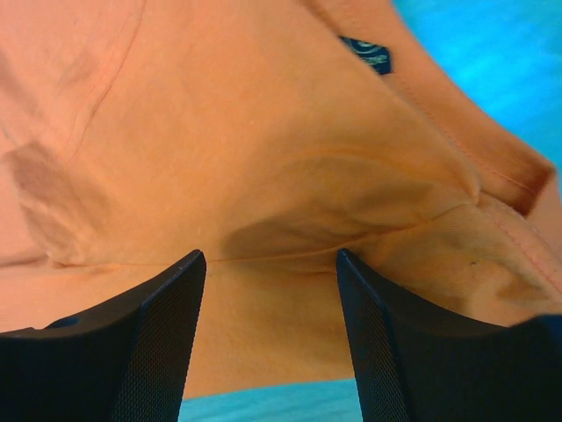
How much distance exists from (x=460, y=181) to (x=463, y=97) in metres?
0.031

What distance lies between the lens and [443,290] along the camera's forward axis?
0.434 feet

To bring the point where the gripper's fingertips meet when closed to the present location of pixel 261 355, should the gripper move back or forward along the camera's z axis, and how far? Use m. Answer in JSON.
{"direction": "forward", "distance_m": 0.022}

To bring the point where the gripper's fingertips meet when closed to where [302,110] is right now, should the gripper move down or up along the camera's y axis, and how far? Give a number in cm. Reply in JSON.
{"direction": "up", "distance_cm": 6.2}

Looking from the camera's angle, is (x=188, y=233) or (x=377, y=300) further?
(x=188, y=233)

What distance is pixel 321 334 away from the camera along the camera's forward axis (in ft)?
0.522

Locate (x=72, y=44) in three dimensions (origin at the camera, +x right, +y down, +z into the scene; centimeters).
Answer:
(-10.6, -8.4, 17.0)

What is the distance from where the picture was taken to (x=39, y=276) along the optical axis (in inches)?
8.25

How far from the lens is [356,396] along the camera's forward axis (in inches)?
6.44

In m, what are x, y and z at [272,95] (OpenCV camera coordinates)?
(-0.005, -0.050, 0.147)

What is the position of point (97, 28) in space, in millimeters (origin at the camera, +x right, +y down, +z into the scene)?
(-91, -90, 167)

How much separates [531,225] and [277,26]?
4.87 inches

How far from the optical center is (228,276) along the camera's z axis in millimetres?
170

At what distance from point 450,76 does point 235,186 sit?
97 mm

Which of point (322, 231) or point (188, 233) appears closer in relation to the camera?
point (322, 231)

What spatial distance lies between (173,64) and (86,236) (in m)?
0.111

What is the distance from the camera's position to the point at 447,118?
12.8 cm

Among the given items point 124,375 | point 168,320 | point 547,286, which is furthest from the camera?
point 547,286

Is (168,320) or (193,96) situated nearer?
(168,320)

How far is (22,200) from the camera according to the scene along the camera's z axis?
0.200m

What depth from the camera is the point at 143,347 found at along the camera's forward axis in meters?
0.084

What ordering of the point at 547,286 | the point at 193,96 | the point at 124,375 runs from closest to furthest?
the point at 124,375 → the point at 547,286 → the point at 193,96

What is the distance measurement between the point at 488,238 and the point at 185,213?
0.132 m

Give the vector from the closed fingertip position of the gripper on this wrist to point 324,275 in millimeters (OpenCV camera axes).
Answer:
(25, 9, 10)

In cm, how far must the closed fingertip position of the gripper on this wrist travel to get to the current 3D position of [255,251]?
1.6

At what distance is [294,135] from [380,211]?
0.156 feet

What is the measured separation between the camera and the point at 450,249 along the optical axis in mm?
131
